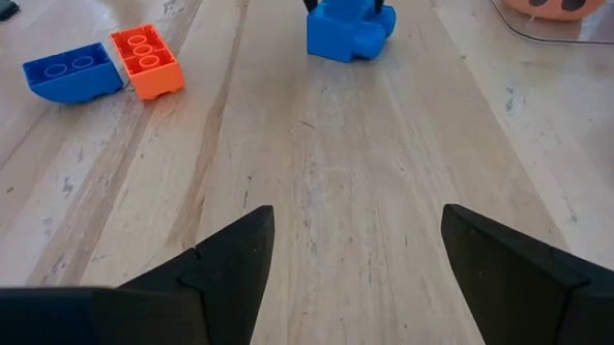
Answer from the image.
If the robot turned its wrist camera as little as possible so that the blue brick located at (x=72, y=76) ended up dead centre, would it turn left or right?
left
To back off from the blue brick located at (x=72, y=76), should the gripper head left or right in the camera's view?
right
Suppose you trimmed away the left half of the picture. Would most of the orange brick located at (x=151, y=64) remain?
no
Suppose the orange brick located at (x=151, y=64) and a cup placed at the exact middle of the image trade positions. Which way does the orange brick located at (x=151, y=64) travel, right or left?
right
